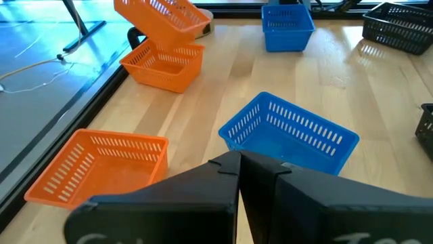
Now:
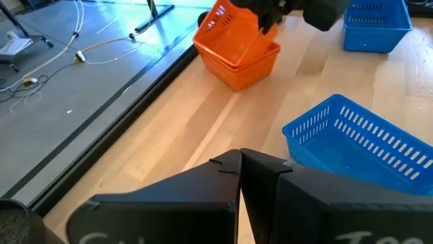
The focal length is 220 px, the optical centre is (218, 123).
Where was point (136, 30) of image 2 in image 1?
[64, 50]
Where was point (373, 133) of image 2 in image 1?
[297, 121]
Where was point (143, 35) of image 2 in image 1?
[73, 55]
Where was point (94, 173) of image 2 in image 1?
[24, 216]
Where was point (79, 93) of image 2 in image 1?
[1, 128]
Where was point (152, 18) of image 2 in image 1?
[82, 36]
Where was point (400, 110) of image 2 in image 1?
[317, 98]
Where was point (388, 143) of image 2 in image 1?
[309, 128]
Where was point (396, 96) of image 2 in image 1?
[313, 87]
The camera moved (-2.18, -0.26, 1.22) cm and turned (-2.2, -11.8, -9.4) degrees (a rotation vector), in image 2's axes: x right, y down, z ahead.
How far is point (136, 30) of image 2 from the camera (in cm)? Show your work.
Match in image 1: (64, 50)
Lens distortion: small
With the camera's turn undone = (64, 50) rotated by (2.2, 11.8, 9.4) degrees = (135, 30)
Shift in x = 135 - 136 = -1 px, too small to triangulate
Estimated depth: about 280.8 cm
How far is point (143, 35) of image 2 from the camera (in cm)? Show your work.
Match in image 1: (73, 55)
Lens distortion: small
With the camera's turn undone = (73, 55) rotated by (2.2, 11.8, 9.4) degrees = (141, 35)
Shift in x = 141 - 143 = -2 px, too small to triangulate
Estimated depth: about 270.4 cm
